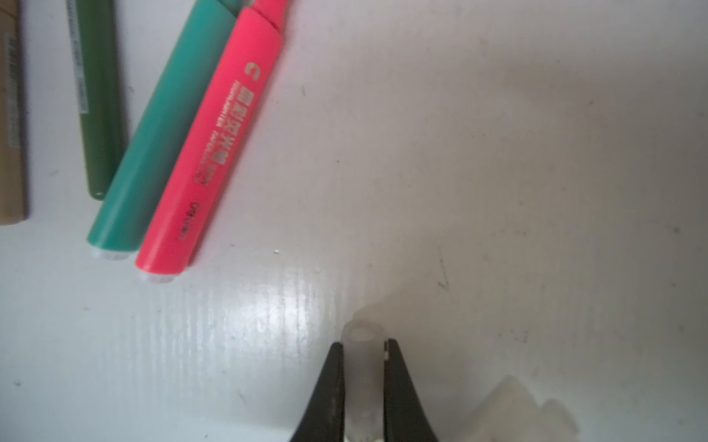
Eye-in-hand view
the spot at 289,60 z distance from camera: 97 mm
straight-line distance the spot at 289,60 to the spot at 638,237: 145 mm
depth at the spot at 408,182: 96 mm
viewer distance to the spot at 145,21: 100 mm
depth at the spot at 502,178: 94 mm
